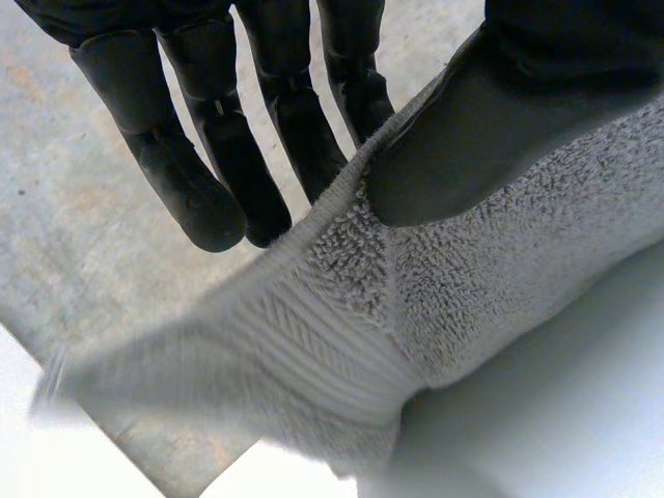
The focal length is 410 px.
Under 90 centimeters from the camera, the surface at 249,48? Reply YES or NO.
YES.

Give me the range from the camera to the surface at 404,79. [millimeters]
Roughly 644 millimeters.

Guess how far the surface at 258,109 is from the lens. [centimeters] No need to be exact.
Roughly 60 centimeters.

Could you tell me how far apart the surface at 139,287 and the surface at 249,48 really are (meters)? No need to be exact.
It's about 0.38 meters.

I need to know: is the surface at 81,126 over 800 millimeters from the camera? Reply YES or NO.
NO.

